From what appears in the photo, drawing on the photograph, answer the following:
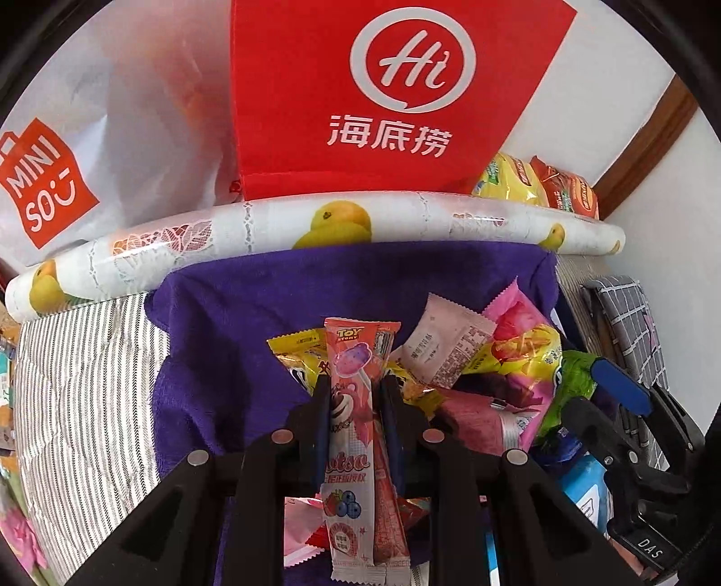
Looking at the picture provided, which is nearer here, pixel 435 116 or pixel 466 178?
pixel 435 116

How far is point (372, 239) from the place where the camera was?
0.615ft

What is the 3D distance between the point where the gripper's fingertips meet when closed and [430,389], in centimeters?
4.7

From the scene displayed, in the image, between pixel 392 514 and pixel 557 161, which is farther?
pixel 557 161

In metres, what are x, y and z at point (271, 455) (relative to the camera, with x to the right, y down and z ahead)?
(-0.024, 0.041, 0.070)

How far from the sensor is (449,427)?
0.139m

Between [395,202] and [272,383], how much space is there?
0.148m

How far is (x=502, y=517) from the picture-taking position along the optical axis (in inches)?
2.00

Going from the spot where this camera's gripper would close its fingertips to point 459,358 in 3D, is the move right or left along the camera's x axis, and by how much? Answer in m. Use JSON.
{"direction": "right", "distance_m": 0.067}

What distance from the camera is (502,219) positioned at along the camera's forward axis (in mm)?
212

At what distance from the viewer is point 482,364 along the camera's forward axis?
0.565 feet

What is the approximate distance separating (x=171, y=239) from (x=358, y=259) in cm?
12.8

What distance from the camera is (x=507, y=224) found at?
8.47 inches

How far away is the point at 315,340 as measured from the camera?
5.56 inches

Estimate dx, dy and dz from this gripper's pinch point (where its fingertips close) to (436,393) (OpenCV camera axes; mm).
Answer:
(46, 11, 18)

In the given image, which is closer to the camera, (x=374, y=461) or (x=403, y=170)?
(x=374, y=461)

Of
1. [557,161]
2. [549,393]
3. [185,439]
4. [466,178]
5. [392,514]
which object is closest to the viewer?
[392,514]

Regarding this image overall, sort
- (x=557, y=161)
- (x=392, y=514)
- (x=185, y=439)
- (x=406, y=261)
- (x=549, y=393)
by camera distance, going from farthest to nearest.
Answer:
(x=557, y=161) → (x=406, y=261) → (x=549, y=393) → (x=185, y=439) → (x=392, y=514)

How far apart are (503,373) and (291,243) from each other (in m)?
0.165

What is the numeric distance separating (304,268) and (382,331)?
78 mm

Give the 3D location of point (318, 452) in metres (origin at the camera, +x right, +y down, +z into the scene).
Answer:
(-0.011, 0.042, 0.076)

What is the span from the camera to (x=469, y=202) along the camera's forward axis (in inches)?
7.97

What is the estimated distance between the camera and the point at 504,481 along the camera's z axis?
0.058 meters

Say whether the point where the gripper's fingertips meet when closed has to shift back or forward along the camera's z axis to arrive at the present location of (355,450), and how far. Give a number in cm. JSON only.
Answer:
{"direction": "back", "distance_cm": 4.0}

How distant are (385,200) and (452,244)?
0.069 meters

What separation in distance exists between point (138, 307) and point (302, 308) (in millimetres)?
138

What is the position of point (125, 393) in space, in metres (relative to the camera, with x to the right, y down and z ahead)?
(-0.168, 0.058, 0.143)
